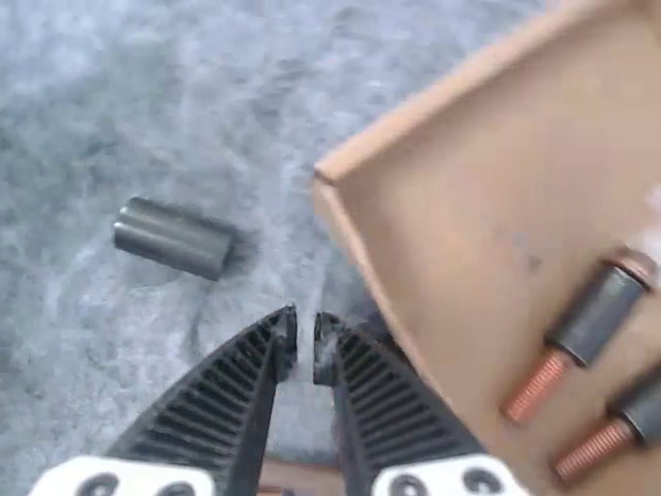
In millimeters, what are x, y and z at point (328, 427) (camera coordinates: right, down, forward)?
(-4, 62, 161)

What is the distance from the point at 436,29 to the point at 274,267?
0.106 metres

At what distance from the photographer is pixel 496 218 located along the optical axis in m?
0.172

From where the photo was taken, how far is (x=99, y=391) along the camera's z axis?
5.96 inches

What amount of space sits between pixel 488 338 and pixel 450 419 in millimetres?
88

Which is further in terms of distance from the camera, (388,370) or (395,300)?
(395,300)

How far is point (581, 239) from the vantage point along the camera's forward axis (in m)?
0.177

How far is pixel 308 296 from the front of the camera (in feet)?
0.532

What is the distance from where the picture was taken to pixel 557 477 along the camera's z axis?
17.2 centimetres

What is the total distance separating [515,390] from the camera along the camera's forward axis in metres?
0.170

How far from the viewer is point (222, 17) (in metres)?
0.163

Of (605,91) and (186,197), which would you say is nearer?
(186,197)

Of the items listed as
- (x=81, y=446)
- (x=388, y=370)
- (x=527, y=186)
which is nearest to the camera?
(x=388, y=370)

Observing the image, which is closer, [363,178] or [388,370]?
[388,370]

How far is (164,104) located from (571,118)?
0.148 meters

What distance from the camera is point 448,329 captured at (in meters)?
0.168

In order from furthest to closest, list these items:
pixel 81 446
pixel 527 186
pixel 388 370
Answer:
pixel 527 186
pixel 81 446
pixel 388 370

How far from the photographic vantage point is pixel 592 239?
0.581 feet

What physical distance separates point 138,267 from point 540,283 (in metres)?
0.143

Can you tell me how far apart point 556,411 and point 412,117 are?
0.124 metres

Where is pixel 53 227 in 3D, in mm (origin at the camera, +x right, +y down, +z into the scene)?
(-93, -7, 152)

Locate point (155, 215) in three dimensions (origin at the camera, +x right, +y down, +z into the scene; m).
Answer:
(-0.057, -0.010, 0.143)

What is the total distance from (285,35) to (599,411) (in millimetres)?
181
